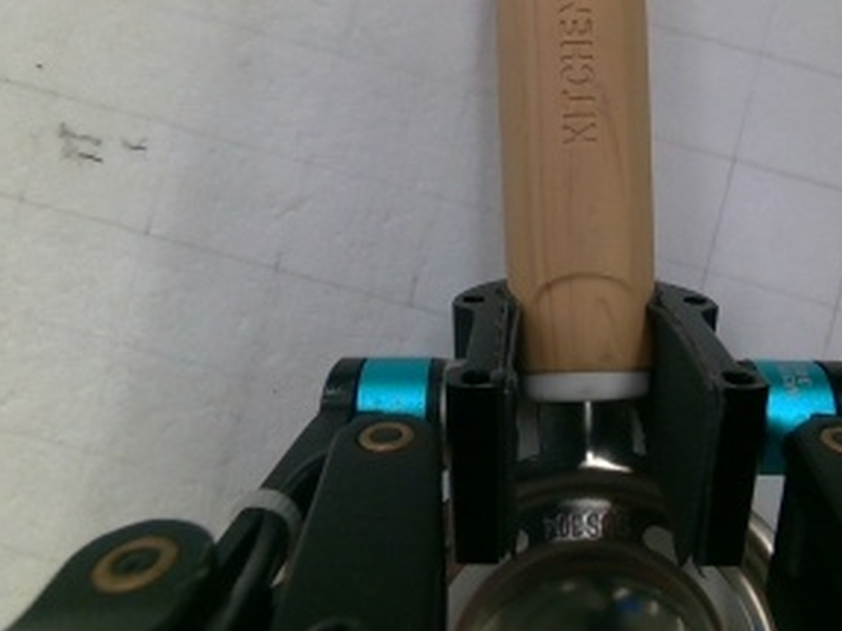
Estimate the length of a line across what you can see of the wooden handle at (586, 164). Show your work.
Physical size: about 2.0 cm
Opposite edges: (502, 167), (649, 162)
Apparent size = sqrt((649 - 502)^2 + (167 - 162)^2) = 147 px
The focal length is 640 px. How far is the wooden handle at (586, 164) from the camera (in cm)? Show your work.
Distance from the camera = focal length * physical size / apparent size = 640 * 2.0 / 147 = 8.7 cm
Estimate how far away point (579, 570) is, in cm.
8.6
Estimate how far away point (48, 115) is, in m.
0.111
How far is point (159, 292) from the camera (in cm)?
11.1
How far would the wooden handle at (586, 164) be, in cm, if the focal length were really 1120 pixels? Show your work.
Distance from the camera = focal length * physical size / apparent size = 1120 * 2.0 / 147 = 15.2 cm
